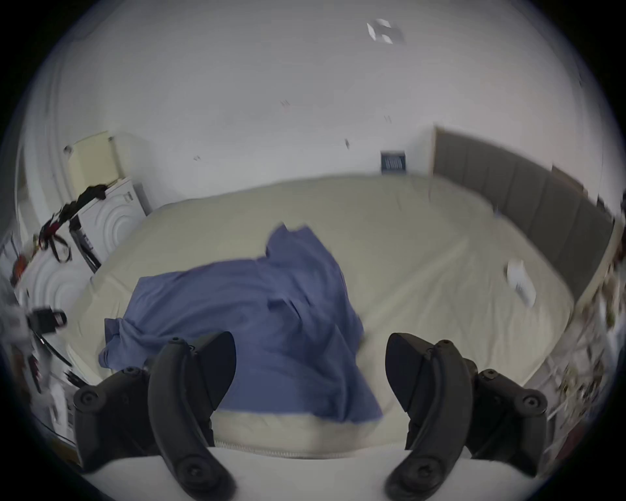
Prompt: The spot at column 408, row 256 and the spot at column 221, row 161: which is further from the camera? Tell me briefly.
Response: My answer is the spot at column 221, row 161.

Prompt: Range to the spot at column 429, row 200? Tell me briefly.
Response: The camera is 66.4 cm from the spot at column 429, row 200.

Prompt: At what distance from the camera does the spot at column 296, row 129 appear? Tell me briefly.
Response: It's about 93.1 cm away.

